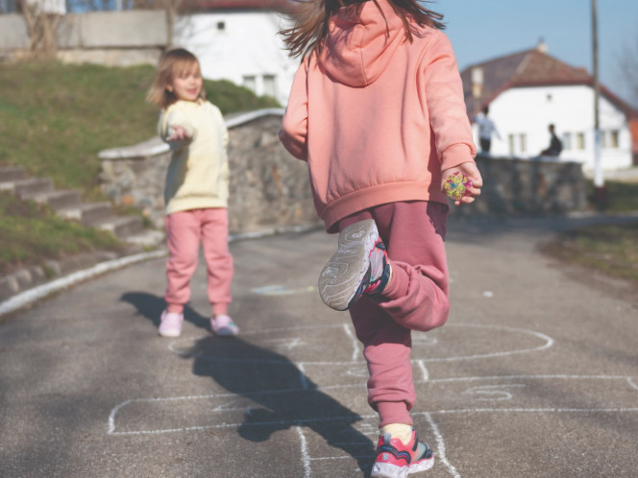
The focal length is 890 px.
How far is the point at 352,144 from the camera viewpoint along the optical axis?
129 inches

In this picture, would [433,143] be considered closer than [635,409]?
Yes

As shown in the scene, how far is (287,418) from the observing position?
13.0 ft

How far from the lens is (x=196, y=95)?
6166mm

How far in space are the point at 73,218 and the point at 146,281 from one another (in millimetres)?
2846

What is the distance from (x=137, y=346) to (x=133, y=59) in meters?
12.9

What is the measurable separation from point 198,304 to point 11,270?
1.85 metres

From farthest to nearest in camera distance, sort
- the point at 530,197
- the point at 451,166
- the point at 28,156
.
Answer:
the point at 530,197 → the point at 28,156 → the point at 451,166

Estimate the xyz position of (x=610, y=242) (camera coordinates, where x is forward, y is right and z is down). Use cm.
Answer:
(1100, 364, 4)

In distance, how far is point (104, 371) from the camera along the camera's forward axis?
4932 mm

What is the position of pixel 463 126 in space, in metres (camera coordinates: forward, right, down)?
(3.06, 0.50, -0.39)

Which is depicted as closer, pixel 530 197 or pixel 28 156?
pixel 28 156

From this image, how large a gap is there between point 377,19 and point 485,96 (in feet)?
184

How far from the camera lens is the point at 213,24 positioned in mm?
40851

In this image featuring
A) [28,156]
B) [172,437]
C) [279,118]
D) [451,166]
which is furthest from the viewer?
[279,118]

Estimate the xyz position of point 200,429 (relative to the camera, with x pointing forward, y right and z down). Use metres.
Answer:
(3.84, -0.51, 0.82)

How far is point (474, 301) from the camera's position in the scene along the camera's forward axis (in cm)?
701

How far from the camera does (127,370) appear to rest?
4.97m

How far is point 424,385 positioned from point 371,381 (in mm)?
1232

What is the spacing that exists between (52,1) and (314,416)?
1547cm

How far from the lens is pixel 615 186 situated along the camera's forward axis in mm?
26081

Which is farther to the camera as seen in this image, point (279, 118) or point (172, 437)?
point (279, 118)

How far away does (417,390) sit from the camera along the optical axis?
4.33m
